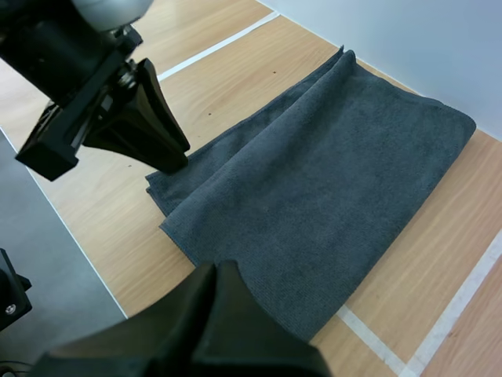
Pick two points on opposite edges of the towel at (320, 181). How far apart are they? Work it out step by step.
Physical span ≈ 21.7 cm
Opposite edges: (243, 121), (393, 239)
Span in pixels = √((393 − 243)² + (239 − 121)²) = 191 px
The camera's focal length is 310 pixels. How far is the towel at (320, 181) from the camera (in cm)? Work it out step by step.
Distance from the camera = focal length × physical span ÷ span in pixels = 310 × 21.7 ÷ 191 = 35.2 cm
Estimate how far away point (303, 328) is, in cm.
24.7
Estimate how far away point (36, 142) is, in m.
0.141
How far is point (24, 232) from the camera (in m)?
1.086
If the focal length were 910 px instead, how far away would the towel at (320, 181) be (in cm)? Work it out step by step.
Distance from the camera = focal length × physical span ÷ span in pixels = 910 × 21.7 ÷ 191 = 103.4 cm
